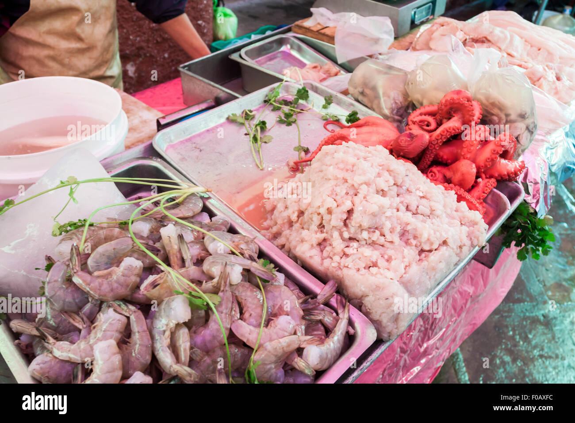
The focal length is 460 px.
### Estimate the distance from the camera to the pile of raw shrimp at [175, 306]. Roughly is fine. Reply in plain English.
I'd say 22 in.

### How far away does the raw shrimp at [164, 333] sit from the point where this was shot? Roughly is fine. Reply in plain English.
21 in.

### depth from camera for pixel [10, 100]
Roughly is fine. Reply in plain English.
That's 32 in.

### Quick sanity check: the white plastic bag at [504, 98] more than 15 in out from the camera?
Yes.

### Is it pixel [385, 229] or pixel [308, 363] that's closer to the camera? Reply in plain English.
Looks like pixel [308, 363].

